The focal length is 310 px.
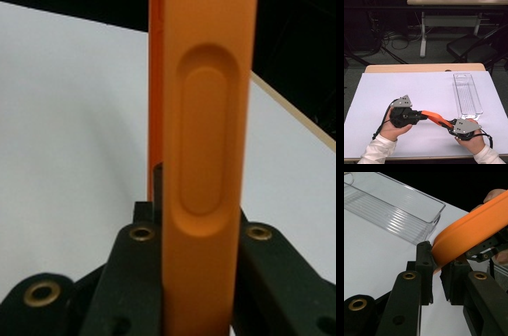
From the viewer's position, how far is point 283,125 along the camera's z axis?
1.494 feet

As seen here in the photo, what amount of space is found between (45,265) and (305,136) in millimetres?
406

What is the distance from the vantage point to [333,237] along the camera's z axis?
29.1 centimetres

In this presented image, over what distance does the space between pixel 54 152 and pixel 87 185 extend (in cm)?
4.3

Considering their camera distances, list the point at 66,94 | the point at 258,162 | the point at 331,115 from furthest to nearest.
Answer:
the point at 331,115 > the point at 258,162 > the point at 66,94

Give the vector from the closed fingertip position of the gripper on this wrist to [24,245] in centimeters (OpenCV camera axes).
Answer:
(-8.9, 3.9, 6.3)

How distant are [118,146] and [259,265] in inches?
8.99

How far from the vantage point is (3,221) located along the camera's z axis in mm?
182

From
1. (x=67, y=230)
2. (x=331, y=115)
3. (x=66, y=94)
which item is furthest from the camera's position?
(x=331, y=115)

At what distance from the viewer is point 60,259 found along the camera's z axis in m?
0.178

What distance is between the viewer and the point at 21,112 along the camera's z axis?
0.870 feet

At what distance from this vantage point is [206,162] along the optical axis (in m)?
0.049

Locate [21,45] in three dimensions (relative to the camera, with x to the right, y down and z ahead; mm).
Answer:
(-176, -147, 358)

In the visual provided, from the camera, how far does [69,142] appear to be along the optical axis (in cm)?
25.8

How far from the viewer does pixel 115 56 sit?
42.9 centimetres

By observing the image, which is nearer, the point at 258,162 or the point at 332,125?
the point at 258,162

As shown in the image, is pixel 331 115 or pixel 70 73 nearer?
pixel 70 73

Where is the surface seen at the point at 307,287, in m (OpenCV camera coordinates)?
(0.025, 0.021, 0.055)

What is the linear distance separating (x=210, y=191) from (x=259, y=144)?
34.9 cm

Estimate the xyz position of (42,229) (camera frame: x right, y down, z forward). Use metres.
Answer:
(-0.079, 0.038, 0.188)

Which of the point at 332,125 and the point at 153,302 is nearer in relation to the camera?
the point at 153,302

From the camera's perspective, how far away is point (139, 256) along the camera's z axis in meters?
0.065

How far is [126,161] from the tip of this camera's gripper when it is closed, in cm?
15.9

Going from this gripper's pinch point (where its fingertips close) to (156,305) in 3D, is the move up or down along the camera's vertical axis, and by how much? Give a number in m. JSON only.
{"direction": "down", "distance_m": 0.017}

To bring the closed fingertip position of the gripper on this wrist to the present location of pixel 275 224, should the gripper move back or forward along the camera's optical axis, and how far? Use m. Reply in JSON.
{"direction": "forward", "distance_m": 0.161}

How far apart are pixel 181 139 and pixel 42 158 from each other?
0.210 metres

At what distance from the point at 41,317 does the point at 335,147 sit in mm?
563
